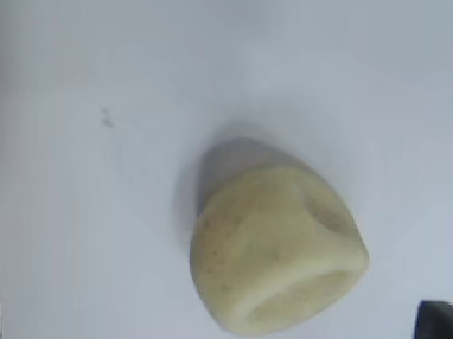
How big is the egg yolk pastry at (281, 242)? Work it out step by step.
Actual span ≈ 6.3 cm
Endpoints: (198, 290), (345, 206)
Span in pixels = sqrt((345 - 198)^2 + (290 - 206)^2) = 169 px
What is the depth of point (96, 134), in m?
0.227
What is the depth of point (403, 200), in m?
0.228
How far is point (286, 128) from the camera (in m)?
0.224
